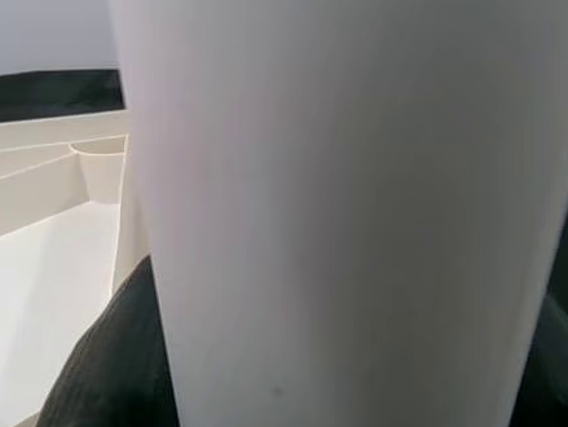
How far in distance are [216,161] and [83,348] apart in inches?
1.15

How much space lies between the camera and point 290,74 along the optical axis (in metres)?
0.050

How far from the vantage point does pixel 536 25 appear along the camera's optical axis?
0.047m

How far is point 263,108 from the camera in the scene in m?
0.051

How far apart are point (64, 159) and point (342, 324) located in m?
0.299

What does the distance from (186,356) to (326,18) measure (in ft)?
0.131

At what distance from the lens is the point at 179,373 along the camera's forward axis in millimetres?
61

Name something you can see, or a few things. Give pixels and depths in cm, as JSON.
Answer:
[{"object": "leg", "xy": [357, 155], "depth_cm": 5.3}]

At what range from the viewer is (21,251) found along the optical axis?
0.296 m

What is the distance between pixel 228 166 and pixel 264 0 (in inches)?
0.68

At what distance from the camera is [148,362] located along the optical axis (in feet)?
0.201

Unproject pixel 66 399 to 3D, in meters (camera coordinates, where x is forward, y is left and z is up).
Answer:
(0.059, 0.025, -0.021)

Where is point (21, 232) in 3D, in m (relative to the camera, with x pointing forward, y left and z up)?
(0.313, 0.161, -0.011)

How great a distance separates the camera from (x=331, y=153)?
5.3cm

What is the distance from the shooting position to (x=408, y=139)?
52mm
